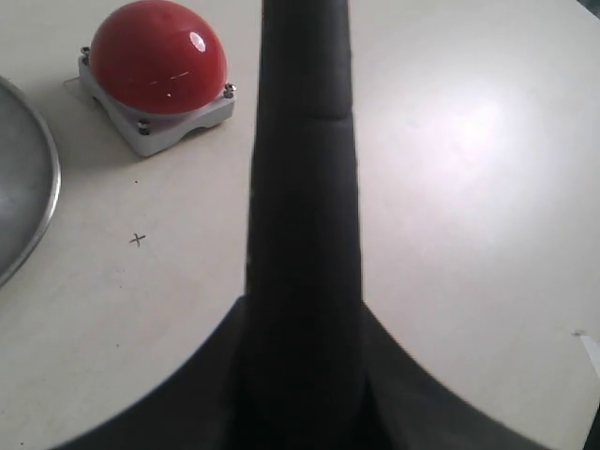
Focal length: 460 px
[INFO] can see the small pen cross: yes
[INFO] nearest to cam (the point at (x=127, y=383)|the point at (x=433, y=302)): the point at (x=127, y=383)
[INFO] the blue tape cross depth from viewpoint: not found
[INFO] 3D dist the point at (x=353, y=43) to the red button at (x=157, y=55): 23.6 centimeters
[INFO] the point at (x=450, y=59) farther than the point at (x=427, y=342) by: 17.7 centimeters
